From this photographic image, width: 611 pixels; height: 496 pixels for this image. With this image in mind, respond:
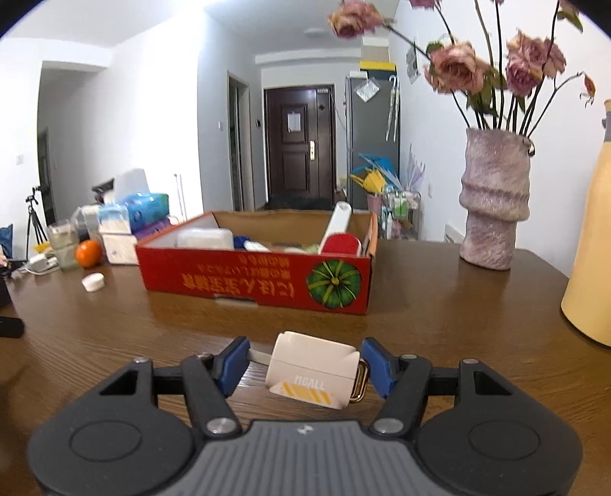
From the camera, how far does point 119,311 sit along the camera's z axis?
0.323 meters

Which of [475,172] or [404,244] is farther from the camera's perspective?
[404,244]

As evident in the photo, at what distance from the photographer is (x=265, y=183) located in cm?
460.9

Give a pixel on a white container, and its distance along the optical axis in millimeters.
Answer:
(204, 239), 410 millimeters

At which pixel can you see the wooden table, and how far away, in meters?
(439, 305), 0.325 meters

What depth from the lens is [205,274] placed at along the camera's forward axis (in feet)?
1.108

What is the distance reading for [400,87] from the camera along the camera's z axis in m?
2.311

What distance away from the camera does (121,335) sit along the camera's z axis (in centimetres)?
27.5

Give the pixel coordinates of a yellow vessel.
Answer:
(588, 267)

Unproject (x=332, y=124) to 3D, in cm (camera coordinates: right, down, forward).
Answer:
(40.3, -242.3, 410.5)

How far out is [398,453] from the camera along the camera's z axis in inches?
1.81

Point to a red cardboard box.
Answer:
(248, 277)

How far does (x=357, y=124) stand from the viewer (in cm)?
260.3

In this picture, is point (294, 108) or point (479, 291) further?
point (294, 108)

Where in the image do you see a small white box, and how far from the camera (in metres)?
(313, 368), 0.121 metres

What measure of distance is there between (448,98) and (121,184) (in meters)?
1.508

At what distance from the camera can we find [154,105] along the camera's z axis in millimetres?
2262

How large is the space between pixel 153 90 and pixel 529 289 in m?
3.330

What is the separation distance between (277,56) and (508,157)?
4592 mm

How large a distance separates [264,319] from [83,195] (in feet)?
13.235

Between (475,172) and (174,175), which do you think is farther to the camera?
(174,175)

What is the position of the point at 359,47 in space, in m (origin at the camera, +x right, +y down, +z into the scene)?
(0.797, -3.429, 3.201)
